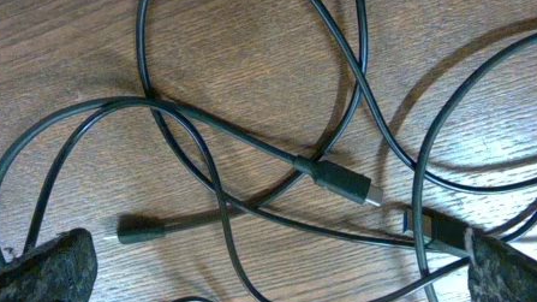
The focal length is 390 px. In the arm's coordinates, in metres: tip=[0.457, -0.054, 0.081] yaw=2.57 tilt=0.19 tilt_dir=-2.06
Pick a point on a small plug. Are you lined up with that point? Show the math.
Small plug: pixel (352, 184)
Spot straight below the gripper: (289, 139)
Gap right in the image ~ 0.028 m
Gap up in the image ~ -0.016 m
Image right, in the arm's axes = (cos(yaw), sin(yaw)) = (cos(2.57), sin(2.57)) = (-0.841, 0.541)
Image up, in the arm's axes = (-sin(yaw), cos(yaw)) = (-0.541, -0.841)
Move = gap right * image right + gap up * image up = 0.028 * (-0.841, 0.541) + (-0.016) * (-0.541, -0.841) = (-0.015, 0.029) m
Target = tip + move = (0.457, -0.054) + (-0.015, 0.029) = (0.442, -0.025) m
Distance to move = sqrt((-0.015)**2 + 0.029**2) = 0.033 m
Lined up (within 0.02 m)? 0.033 >= 0.02, so no
